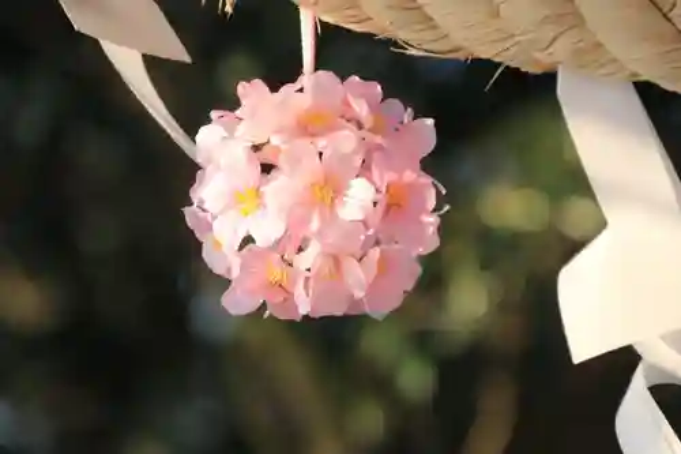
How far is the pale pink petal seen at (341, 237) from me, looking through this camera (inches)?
27 in
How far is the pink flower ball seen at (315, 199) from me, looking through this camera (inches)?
27 in
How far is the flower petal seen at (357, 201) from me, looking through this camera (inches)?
26 in
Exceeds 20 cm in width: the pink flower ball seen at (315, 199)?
No
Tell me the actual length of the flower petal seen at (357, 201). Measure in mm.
18 mm
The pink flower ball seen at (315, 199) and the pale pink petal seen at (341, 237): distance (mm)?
19 mm
